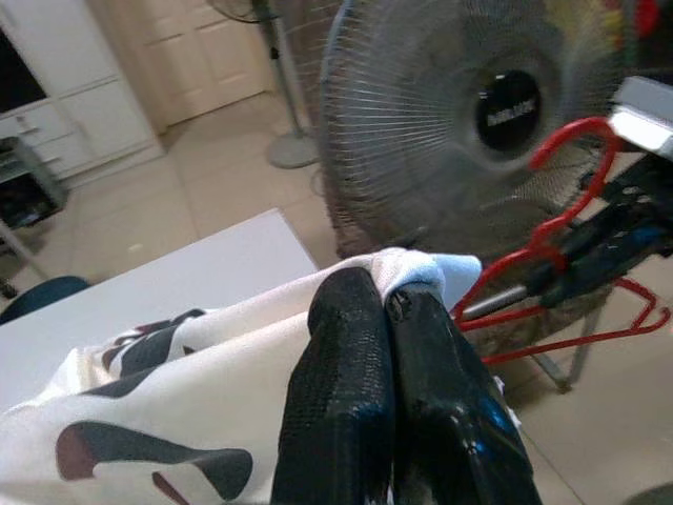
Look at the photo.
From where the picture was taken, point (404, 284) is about 8.2 centimetres away.
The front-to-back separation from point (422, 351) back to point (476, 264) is 5.8 centimetres.
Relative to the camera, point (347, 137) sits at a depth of 55.7 centimetres.
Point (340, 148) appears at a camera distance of 56.2 centimetres.
